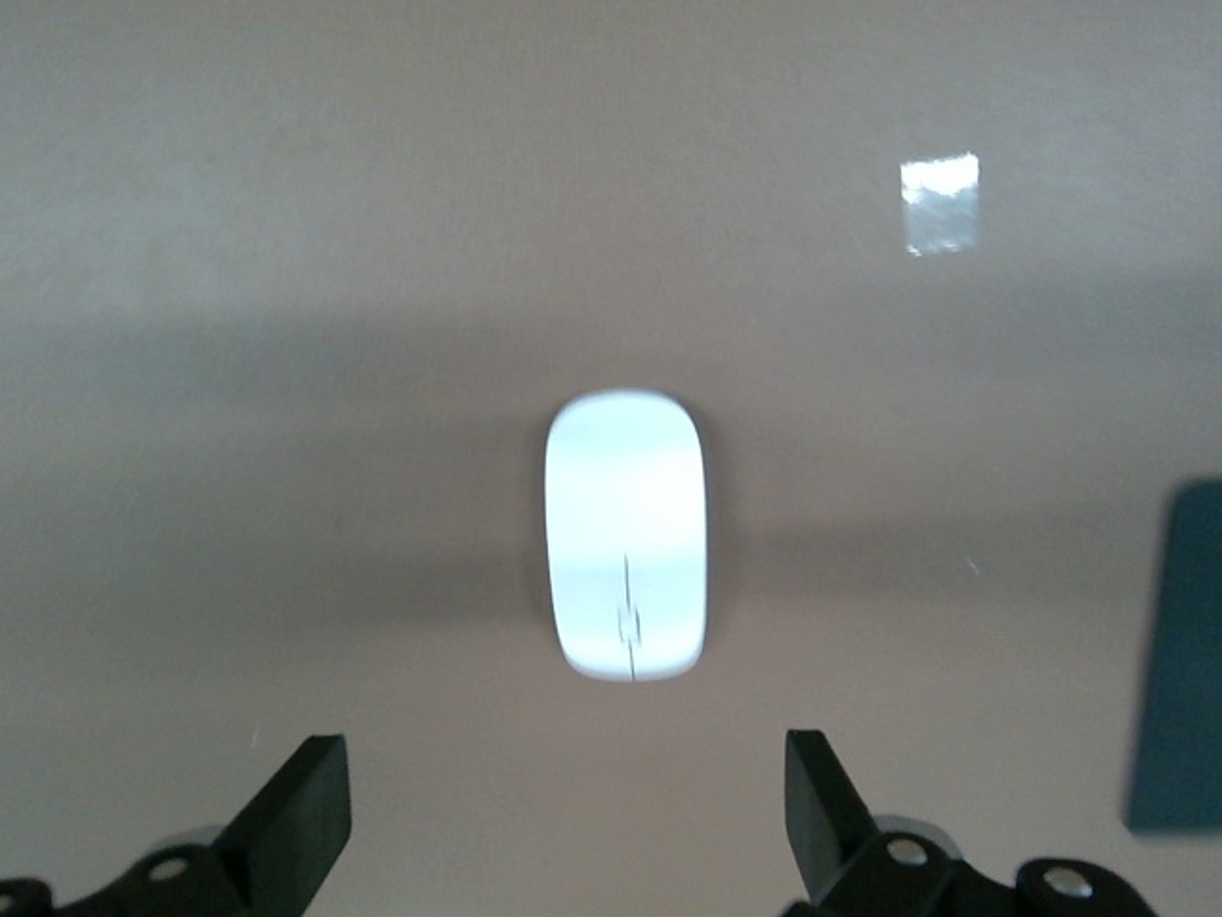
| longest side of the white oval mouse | 115 mm |
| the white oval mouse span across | 59 mm |
